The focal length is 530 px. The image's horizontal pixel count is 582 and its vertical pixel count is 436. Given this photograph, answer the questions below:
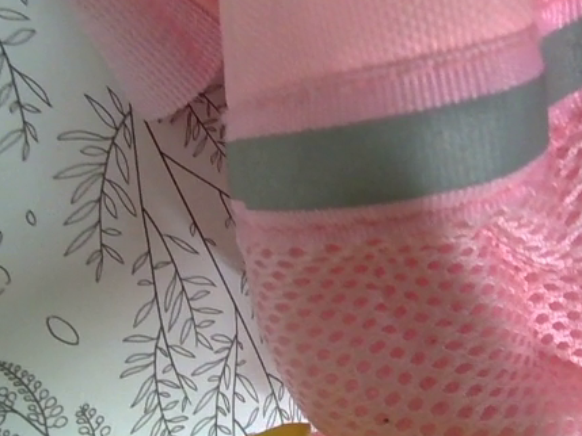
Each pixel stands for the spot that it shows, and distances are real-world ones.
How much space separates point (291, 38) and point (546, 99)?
0.034 m

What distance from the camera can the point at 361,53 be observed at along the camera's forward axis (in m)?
0.063

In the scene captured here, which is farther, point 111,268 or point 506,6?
point 111,268

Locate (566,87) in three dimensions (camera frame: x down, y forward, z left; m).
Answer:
(-0.018, 0.069, -0.038)

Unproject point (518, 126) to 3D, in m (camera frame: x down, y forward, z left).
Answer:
(-0.011, 0.064, -0.028)

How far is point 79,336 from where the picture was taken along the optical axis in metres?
0.116

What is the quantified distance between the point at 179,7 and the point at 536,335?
0.296 feet

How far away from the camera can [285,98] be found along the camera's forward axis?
0.067 m

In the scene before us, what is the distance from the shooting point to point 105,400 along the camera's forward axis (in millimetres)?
118

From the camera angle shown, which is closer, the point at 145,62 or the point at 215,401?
the point at 145,62

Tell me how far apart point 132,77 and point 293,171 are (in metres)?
0.059

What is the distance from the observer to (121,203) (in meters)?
0.123

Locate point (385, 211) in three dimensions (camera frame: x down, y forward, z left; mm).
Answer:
(-1, 66, -12)

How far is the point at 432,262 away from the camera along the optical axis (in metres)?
0.067

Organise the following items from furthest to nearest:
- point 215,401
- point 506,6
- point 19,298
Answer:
point 215,401
point 19,298
point 506,6

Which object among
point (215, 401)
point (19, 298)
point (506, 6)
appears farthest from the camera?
point (215, 401)

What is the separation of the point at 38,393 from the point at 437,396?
83 mm

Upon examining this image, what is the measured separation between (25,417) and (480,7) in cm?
11.1

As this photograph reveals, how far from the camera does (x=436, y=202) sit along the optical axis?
6.4 cm

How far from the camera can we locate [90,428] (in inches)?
4.58

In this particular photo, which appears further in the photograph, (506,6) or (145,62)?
(145,62)

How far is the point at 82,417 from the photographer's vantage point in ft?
0.380
